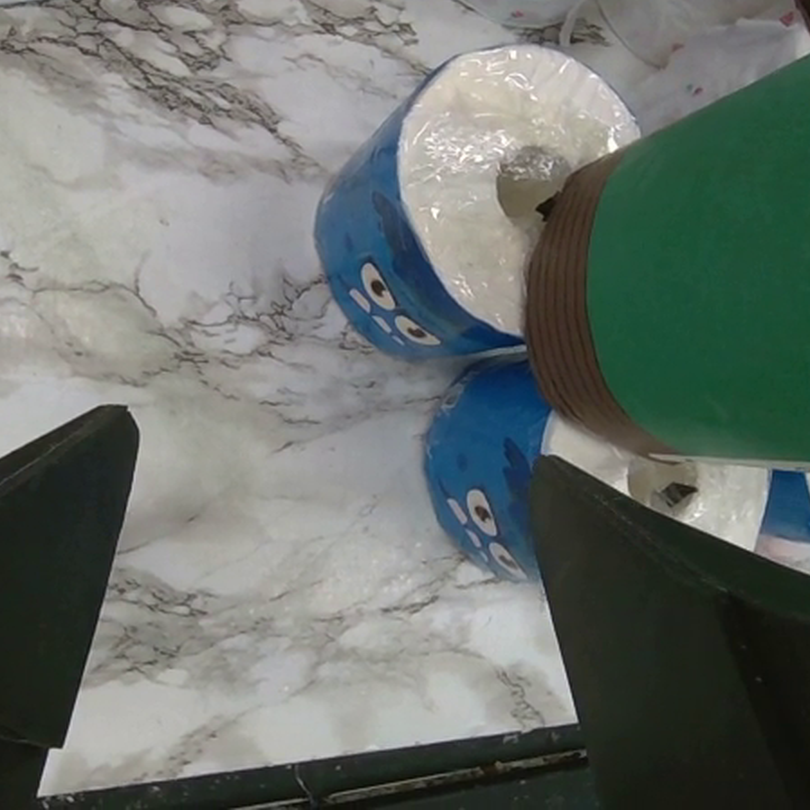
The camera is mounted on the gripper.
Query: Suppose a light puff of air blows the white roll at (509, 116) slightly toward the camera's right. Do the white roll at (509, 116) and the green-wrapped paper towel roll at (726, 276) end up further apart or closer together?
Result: closer together
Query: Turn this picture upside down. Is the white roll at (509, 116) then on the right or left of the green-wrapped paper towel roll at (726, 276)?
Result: right
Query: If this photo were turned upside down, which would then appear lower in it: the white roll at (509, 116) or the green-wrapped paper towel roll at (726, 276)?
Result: the white roll
